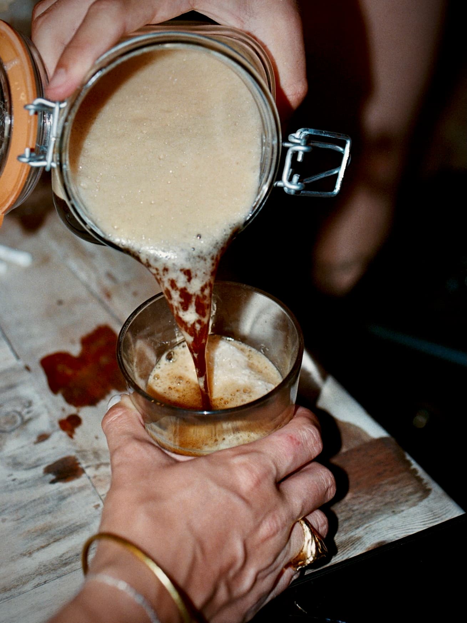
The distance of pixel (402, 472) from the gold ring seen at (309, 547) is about 9.0 cm.
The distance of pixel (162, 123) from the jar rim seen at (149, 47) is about 4.6 cm.
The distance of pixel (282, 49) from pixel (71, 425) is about 22.8 cm.
